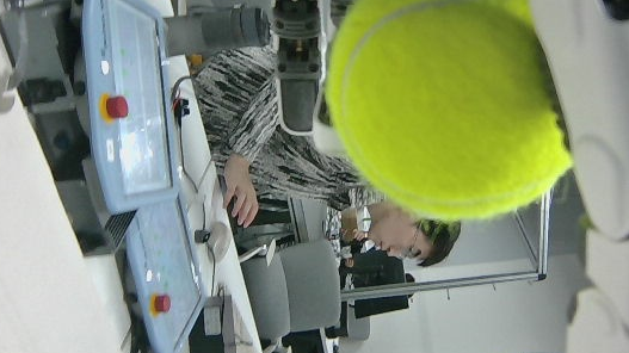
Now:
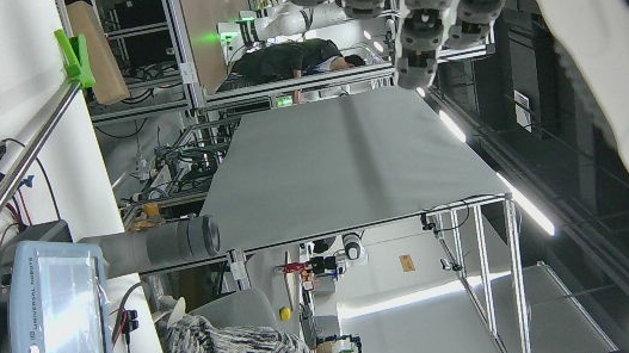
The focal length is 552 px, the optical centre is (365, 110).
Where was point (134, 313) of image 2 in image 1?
[185, 101]
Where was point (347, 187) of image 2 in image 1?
hidden
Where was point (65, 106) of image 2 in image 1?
out of view
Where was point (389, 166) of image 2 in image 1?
hidden
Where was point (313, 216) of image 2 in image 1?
hidden
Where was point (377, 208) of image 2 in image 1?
hidden
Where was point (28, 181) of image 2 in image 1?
out of view
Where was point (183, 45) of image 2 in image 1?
out of view
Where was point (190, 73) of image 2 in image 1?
out of view
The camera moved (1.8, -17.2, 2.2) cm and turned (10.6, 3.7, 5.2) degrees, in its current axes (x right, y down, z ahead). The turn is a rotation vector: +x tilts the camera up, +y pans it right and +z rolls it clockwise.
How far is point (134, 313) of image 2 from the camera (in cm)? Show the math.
In image 1: (185, 101)
Lens distortion: small
With the camera's turn undone = (185, 101) rotated by (-10.6, -3.7, -5.2) degrees = (146, 224)
Parallax in y = 224 - 313 = -89 px
Pixels from centre = 224 - 110 = 114 px
Depth = (focal length × move down - pixels from centre × move ahead) / parallax = (552 × (-17.2) - 114 × 2.2) / (-89) = (-9494.4 - 250.8) / (-89) = -9745.2 / (-89) = 109.5 cm
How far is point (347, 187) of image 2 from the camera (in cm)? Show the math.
In image 1: hidden, so can't triangulate
Depth ≈ 271.4 cm
